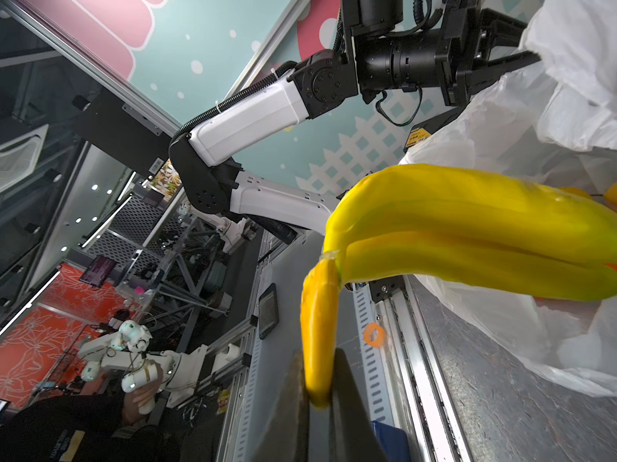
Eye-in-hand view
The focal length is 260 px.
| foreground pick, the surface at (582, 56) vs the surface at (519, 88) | surface at (582, 56) |
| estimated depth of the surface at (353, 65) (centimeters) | 30.3 |
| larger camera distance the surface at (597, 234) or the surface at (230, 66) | surface at (230, 66) |
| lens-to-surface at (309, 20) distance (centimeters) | 56.3 |
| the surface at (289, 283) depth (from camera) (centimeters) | 81.4 |
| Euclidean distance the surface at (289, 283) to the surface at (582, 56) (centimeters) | 76.2 |
